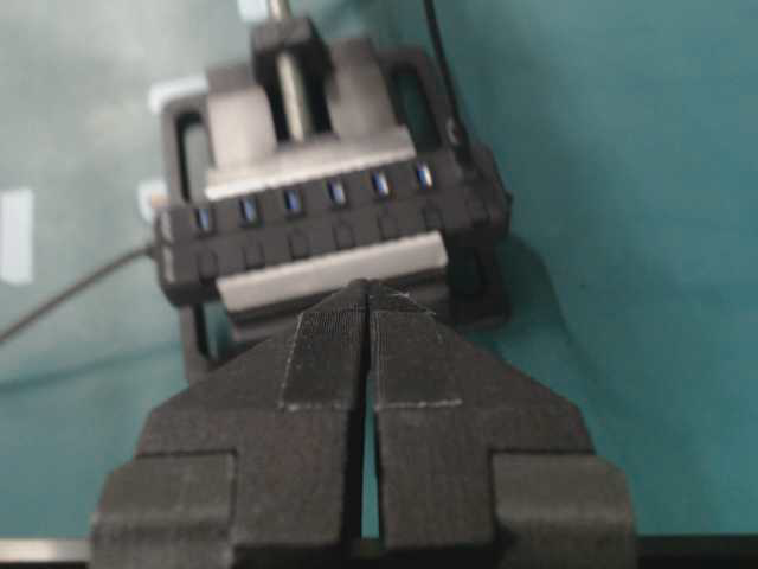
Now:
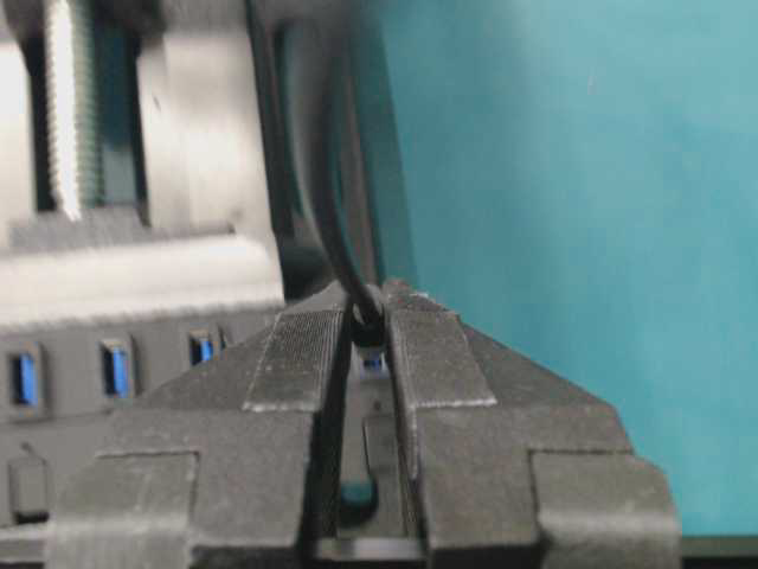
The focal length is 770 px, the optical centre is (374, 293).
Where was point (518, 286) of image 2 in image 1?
[556, 169]
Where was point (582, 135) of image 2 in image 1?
[581, 85]
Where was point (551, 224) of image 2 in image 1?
[571, 134]
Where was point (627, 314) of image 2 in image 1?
[631, 175]
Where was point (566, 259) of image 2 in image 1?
[585, 150]
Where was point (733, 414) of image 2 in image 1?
[717, 220]
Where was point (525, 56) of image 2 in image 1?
[537, 51]
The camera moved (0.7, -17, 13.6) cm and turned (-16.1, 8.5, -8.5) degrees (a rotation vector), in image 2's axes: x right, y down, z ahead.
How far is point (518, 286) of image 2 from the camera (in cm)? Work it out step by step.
In image 1: (556, 169)
Lens distortion: small
Without the rotation = (556, 169) rotated by (16.1, -8.5, 8.5) degrees = (482, -40)
Disparity in y = -40 − 286 = -326 px
Pixels from centre = -40 − 293 = -333 px
Depth = (focal length × move down − pixels from centre × move ahead) / disparity = (770 × (-17) − (-333) × 13.6) / (-326) = (-13090 − (-4528.8)) / (-326) = -8561.2 / (-326) = 26.3 cm
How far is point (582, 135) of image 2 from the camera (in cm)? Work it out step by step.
In image 1: (581, 85)
Lens distortion: small
Without the rotation = (581, 85) rotated by (16.1, -8.5, 8.5) degrees = (527, -132)
Disparity in y = -132 − 135 = -267 px
Pixels from centre = -132 − 293 = -425 px
Depth = (focal length × move down − pixels from centre × move ahead) / disparity = (770 × (-17) − (-425) × 13.6) / (-267) = (-13090 − (-5780)) / (-267) = -7310 / (-267) = 27.4 cm
